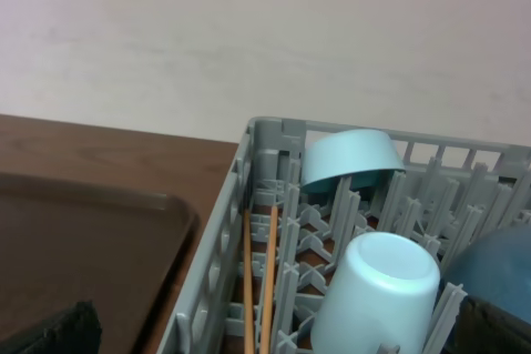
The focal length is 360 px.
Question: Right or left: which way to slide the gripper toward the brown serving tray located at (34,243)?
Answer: The brown serving tray located at (34,243)? left.

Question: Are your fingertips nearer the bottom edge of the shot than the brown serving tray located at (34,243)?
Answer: Yes.

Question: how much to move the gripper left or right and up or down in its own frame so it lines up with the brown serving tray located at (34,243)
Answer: Move the gripper 23.6 centimeters left and 11.9 centimeters down.

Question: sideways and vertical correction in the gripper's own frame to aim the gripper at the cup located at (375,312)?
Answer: To line the gripper up with the cup located at (375,312) in its own frame, it should move 6.0 centimeters right and 7.4 centimeters down.

